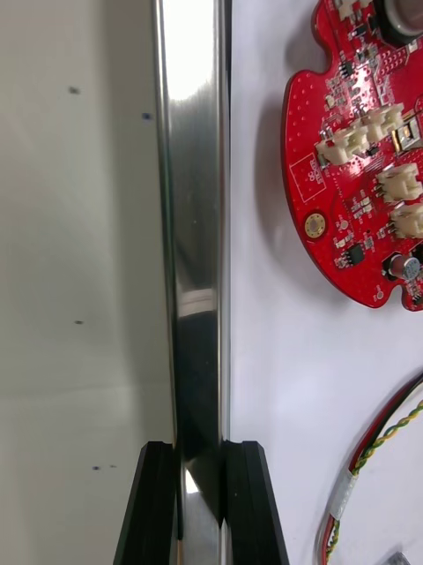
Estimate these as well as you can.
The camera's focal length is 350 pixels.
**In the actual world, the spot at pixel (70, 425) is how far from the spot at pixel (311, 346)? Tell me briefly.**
~9.0 cm

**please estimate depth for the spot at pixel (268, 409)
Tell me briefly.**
Maybe 13.2 cm.

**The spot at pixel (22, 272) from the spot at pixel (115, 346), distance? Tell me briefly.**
Best guess: 3.6 cm.

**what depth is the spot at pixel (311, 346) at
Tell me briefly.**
12.6 cm or so.

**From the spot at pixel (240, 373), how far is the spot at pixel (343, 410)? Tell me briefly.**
Just about 4.9 cm.

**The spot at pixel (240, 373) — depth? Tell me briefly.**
Estimated at 12.5 cm.

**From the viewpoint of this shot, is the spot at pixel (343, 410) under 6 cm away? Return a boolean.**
false

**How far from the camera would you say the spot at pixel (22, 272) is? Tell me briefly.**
Estimated at 10.0 cm.

